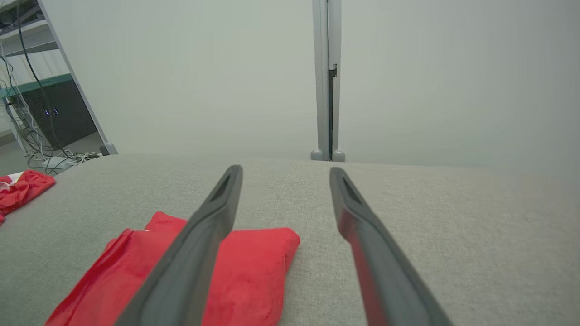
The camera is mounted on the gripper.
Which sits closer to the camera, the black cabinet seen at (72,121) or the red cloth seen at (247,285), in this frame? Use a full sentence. Looking at the black cabinet seen at (72,121) and the red cloth seen at (247,285), what sits nearer the lens is the red cloth.
